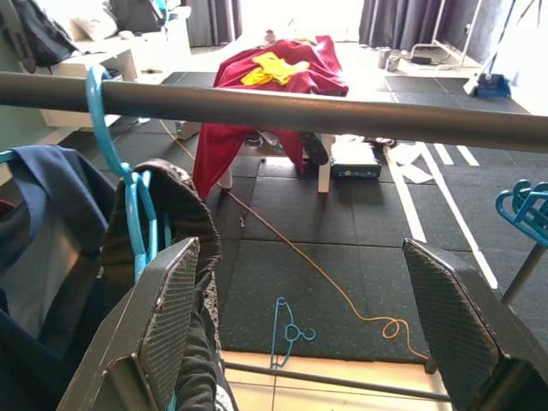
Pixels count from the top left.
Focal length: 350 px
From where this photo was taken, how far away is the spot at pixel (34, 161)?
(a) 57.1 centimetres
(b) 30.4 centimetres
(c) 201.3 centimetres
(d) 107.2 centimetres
(b) 30.4 centimetres
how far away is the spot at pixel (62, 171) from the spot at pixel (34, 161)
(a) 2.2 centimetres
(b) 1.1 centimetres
(a) 2.2 centimetres
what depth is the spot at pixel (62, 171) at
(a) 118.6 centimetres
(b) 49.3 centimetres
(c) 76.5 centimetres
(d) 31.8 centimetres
(d) 31.8 centimetres
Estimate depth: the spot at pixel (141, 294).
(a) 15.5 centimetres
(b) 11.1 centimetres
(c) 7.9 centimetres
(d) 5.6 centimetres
(c) 7.9 centimetres
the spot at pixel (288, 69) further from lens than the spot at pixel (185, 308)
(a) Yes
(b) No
(a) Yes
